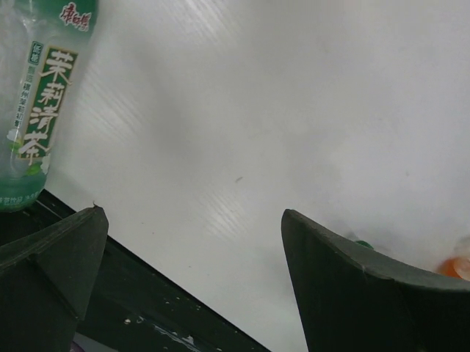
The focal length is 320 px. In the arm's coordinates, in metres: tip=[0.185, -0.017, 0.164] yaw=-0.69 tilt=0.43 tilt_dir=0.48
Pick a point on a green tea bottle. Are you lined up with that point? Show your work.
Green tea bottle: pixel (15, 111)
Where the gripper would land: (168, 114)
Error right in the image ≈ -0.104 m
Error up in the image ≈ 0.027 m
Image right, in the arm's axes = (cos(yaw), sin(yaw)) = (cos(-0.69), sin(-0.69)) = (0.771, -0.637)
Image up, in the arm's axes = (-sin(yaw), cos(yaw)) = (0.637, 0.771)
Move = error right × image right + error up × image up = -0.104 × (0.771, -0.637) + 0.027 × (0.637, 0.771) = (-0.063, 0.087) m
Goal = tip + move = (0.185, -0.017) + (-0.063, 0.087) = (0.122, 0.070) m
Distance to move = √((-0.063)² + 0.087²) = 0.107 m
Lined up (within 0.02 m)? 0.107 ≥ 0.02, so no
